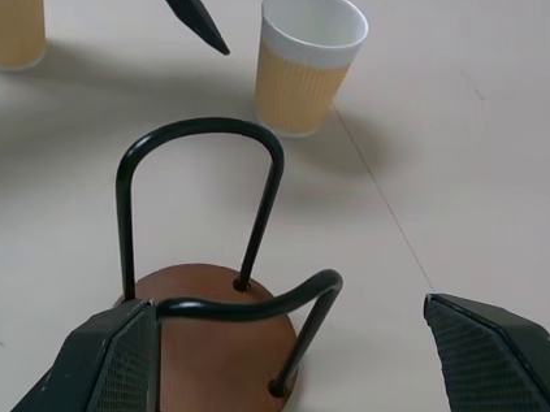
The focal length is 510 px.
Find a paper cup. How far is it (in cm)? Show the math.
Position in the image: (315, 31)
Endpoints: (259, 59), (348, 65)
Apparent size = √((348 − 259)² + (65 − 59)²) = 89 px
Physical size ≈ 6.1 cm
Depth = focal length × physical size / apparent size = 510 × 6.1 / 89 = 35.0 cm
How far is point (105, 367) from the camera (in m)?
0.073
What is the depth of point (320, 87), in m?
0.351
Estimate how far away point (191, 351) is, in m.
0.261
